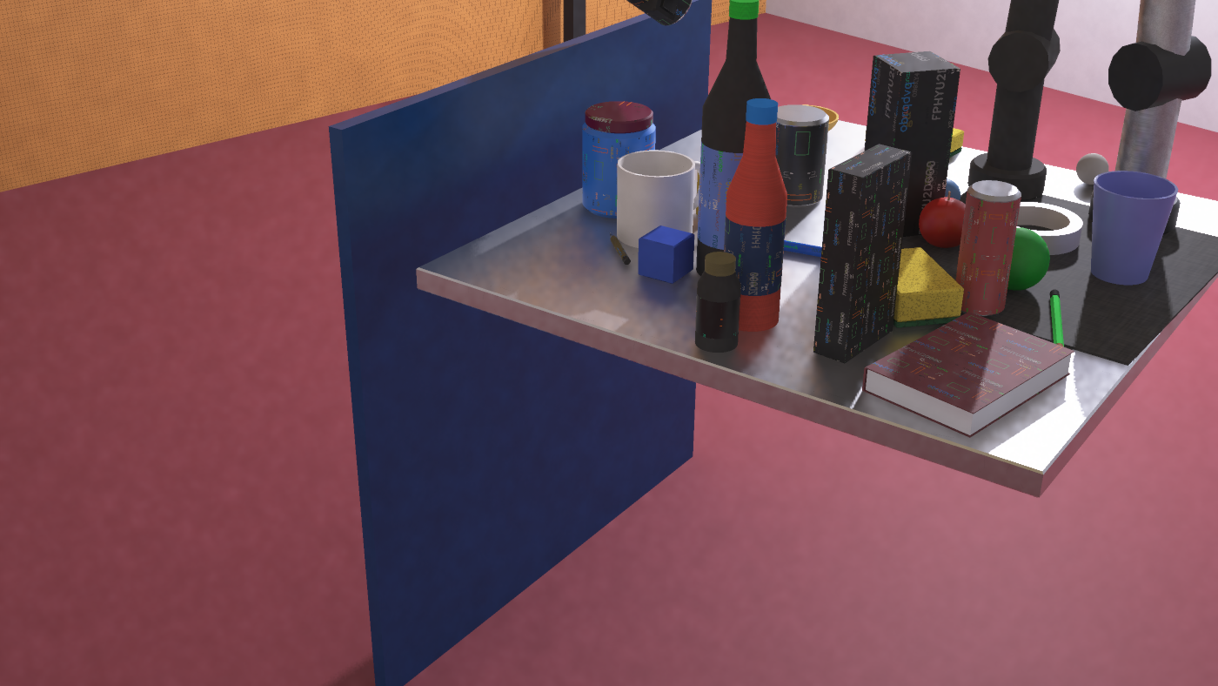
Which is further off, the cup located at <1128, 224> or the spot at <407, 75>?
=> The spot at <407, 75>
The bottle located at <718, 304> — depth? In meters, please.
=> Approx. 1.39 m
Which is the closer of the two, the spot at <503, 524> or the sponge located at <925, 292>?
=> The sponge located at <925, 292>
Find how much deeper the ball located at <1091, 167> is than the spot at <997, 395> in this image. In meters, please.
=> Approx. 0.52 m
